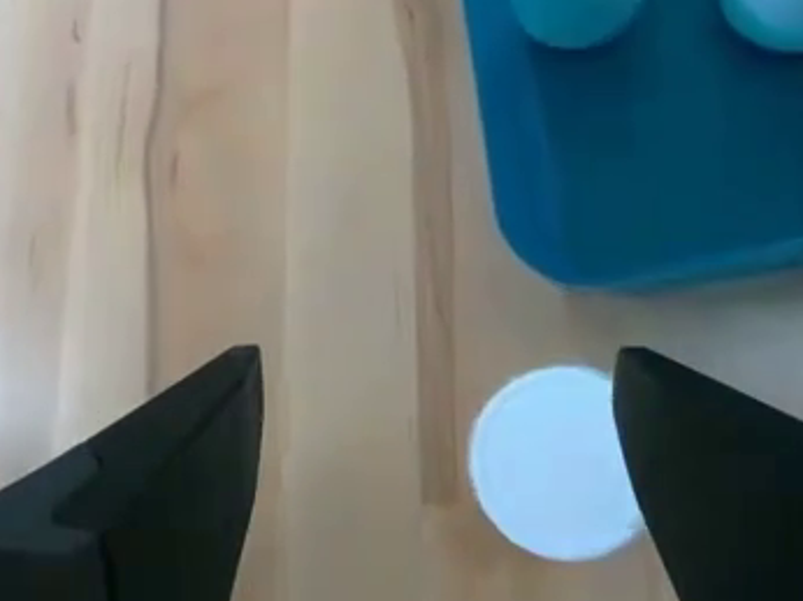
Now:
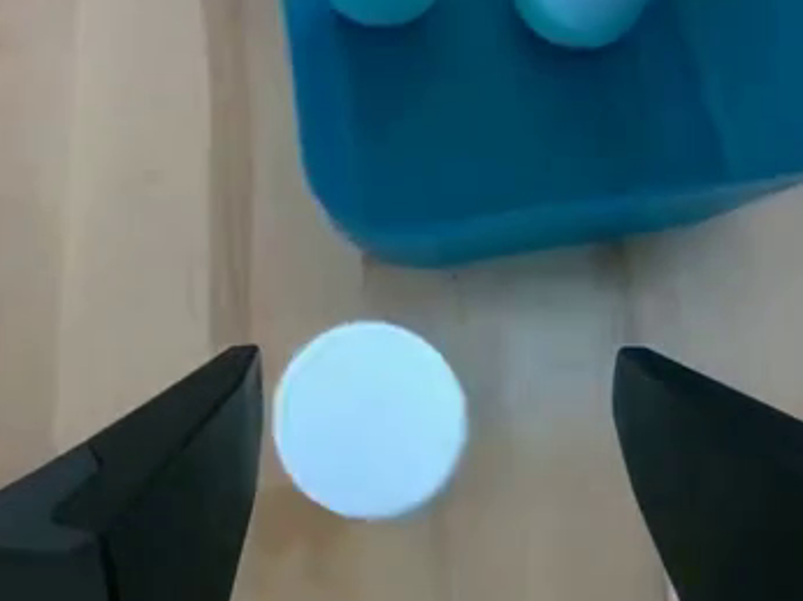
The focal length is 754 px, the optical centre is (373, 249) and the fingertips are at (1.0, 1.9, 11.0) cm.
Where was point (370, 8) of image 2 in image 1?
[562, 33]
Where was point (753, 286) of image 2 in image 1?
out of view
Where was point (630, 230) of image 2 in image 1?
out of view
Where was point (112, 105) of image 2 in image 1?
[323, 141]
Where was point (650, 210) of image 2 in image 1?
out of view
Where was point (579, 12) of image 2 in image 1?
[793, 18]
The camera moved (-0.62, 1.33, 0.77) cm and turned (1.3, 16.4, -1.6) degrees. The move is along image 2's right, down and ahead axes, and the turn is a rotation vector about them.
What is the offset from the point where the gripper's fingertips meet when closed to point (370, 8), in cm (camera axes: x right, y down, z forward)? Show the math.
Same point in image 1: (562, 33)
Lens distortion: small
Corrected for the turn = (562, 33) rotated by (-1.3, -16.4, 1.6) degrees = (347, 60)
Shift in y = 60 - 8 = 52 px
Pixels from centre = 60 - 249 = -189 px
Depth = (focal length * move down - pixels from centre * move ahead) / shift = (754 * 1.33 - (-189) * 0.77) / 52 = (1002.82 - (-145.53)) / 52 = 1148.35 / 52 = 22.1 cm
Right of the camera = (x - centre x) * depth / focal length = (370 - 373) * 22.1 / 754 = -0.1 cm
Down from the camera = (y - centre y) * depth / focal length = (8 - 249) * 22.1 / 754 = -7.1 cm
From the fingertips = (right, down, depth) - fingertips = (-0.1, -7.1, 22.1) - (1.0, 1.9, 11.0) = (-1.1, -9.0, 11.1) cm
Is that point where the fingertips would close? no
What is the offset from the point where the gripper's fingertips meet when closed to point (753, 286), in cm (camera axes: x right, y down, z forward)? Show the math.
Same point in image 1: out of view, so can't triangulate
Depth ≈ 21.0 cm
Right of the camera = (x - centre x) * depth / focal length = (753 - 373) * 21.0 / 754 = 10.6 cm
Down from the camera = (y - centre y) * depth / focal length = (286 - 249) * 21.0 / 754 = 1.0 cm
From the fingertips = (right, down, depth) - fingertips = (10.6, 1.0, 21.0) - (1.0, 1.9, 11.0) = (9.6, -0.9, 10.0) cm
Is that point where the fingertips would close? no
